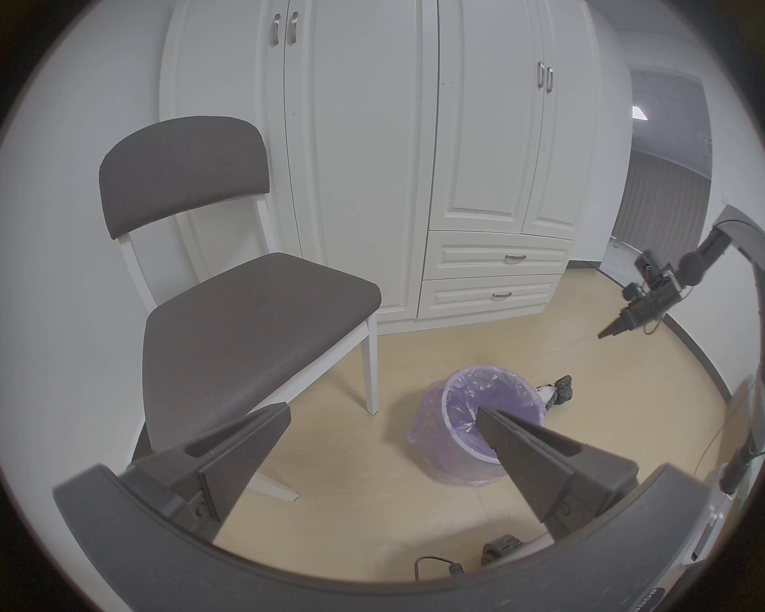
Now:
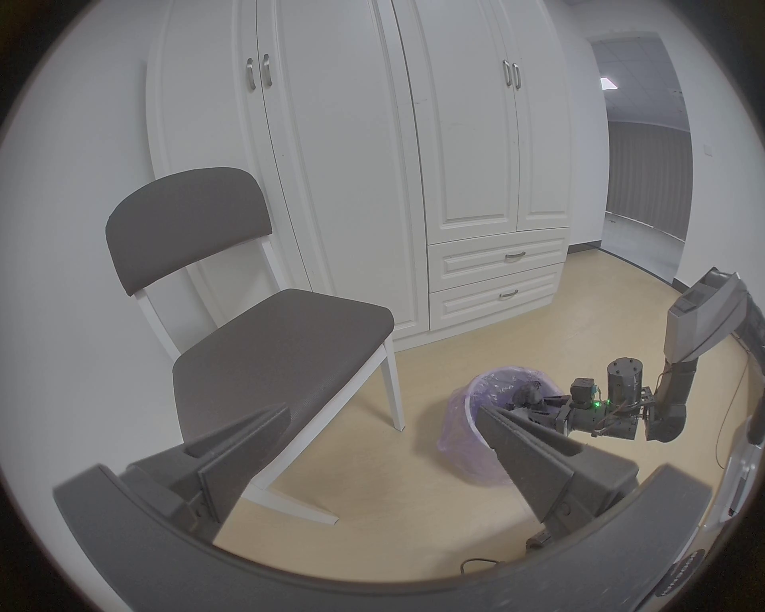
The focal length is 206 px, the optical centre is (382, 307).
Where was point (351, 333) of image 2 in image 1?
[334, 304]
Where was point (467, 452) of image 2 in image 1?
[436, 447]
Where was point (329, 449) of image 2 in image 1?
[298, 423]
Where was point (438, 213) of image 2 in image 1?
[444, 199]
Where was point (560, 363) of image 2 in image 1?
[541, 372]
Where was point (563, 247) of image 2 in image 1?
[564, 259]
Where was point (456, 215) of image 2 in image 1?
[462, 205]
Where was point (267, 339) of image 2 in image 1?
[246, 299]
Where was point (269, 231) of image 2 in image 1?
[266, 189]
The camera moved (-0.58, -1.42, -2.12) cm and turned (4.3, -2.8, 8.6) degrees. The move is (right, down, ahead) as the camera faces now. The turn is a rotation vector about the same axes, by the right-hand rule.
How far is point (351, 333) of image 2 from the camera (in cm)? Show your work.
Same point in image 1: (334, 304)
Lens distortion: small
Corrected for the turn = (334, 304) rotated by (-4.3, 2.8, -8.6) degrees = (346, 326)
Disparity in y = 326 − 333 = -7 px, too small to triangulate
Estimated depth ≈ 33.7 cm
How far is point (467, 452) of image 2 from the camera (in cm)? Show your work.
Same point in image 1: (436, 447)
Lens distortion: too large to triangulate
Estimated depth ≈ 35.2 cm
